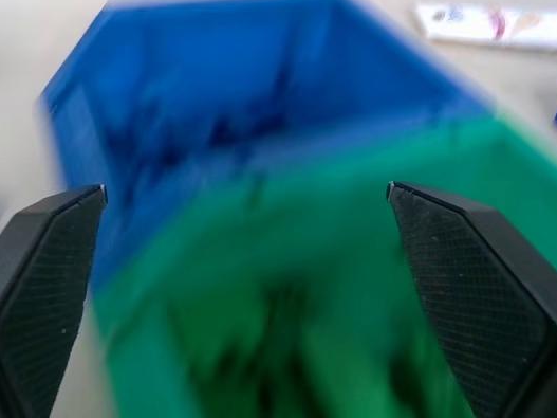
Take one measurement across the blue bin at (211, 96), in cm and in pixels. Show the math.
Real span ~ 17.2 cm
Edge pixels: (62, 164), (383, 20)
Span in pixels = sqrt((383 - 62)**2 + (164 - 20)**2) = 352 px
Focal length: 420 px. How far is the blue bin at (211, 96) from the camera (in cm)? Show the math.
Depth = focal length * real span / span in pixels = 420 * 17.2 / 352 = 20.5 cm
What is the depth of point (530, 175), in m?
0.161
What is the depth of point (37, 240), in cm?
6.8
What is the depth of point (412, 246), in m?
0.093
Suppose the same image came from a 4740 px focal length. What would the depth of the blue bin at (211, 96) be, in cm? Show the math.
Depth = focal length * real span / span in pixels = 4740 * 17.2 / 352 = 231.6 cm
